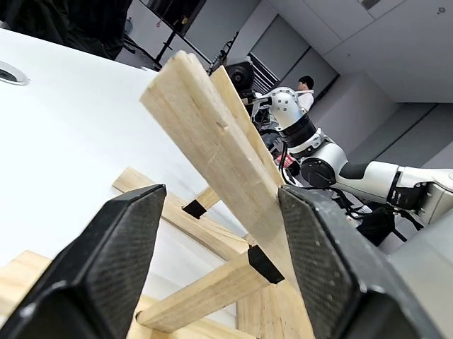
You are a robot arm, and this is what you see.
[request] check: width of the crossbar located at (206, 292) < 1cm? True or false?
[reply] False
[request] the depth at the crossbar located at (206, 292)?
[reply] 13.7cm, roughly.
